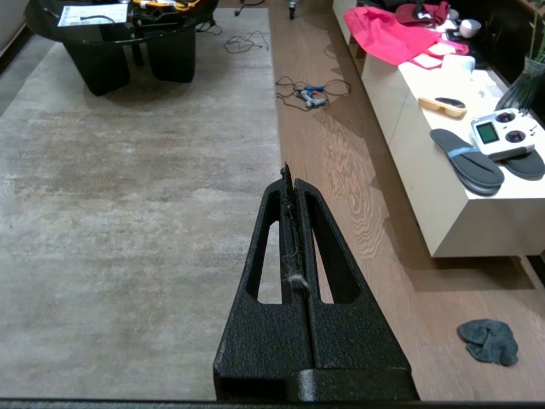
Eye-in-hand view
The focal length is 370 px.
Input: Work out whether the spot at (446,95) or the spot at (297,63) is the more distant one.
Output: The spot at (297,63).
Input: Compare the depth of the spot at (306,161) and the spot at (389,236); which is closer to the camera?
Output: The spot at (389,236).
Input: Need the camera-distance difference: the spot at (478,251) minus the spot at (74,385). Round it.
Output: ~0.2 m.
